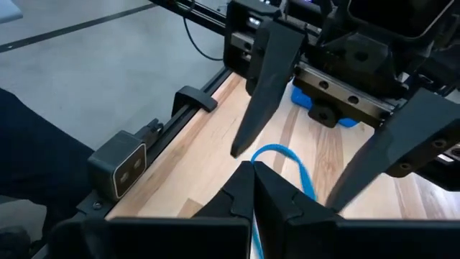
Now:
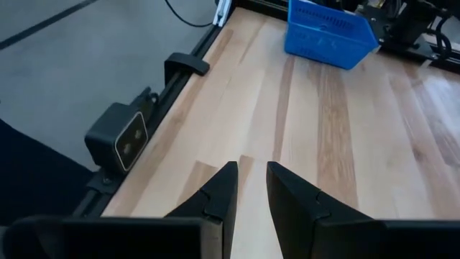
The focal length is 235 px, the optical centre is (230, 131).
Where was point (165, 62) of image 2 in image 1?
[176, 93]
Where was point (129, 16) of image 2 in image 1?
[149, 36]
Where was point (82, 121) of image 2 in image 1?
[82, 127]
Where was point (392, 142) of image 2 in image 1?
[383, 208]
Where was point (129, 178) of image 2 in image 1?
[120, 206]
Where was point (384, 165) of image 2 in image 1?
hidden
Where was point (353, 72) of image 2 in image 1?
[352, 130]
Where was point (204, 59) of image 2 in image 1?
[213, 96]
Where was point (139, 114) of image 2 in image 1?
[143, 145]
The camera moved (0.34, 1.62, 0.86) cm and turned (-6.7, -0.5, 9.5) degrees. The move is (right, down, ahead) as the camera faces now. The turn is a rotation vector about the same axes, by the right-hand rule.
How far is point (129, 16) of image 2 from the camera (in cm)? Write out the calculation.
In image 1: (149, 36)
Lens distortion: small
Corrected for the turn = (149, 36) rotated by (6.7, 0.5, -9.5) degrees = (129, 18)
Disparity in y = 18 - 16 = 2 px, too small to triangulate
Depth by eye ~ 201.4 cm
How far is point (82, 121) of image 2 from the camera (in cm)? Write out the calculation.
In image 1: (82, 127)
Lens distortion: small
Corrected for the turn = (82, 127) rotated by (6.7, 0.5, -9.5) degrees = (84, 124)
Disparity in y = 124 - 121 = 3 px, too small to triangulate
Depth by eye ~ 124.4 cm
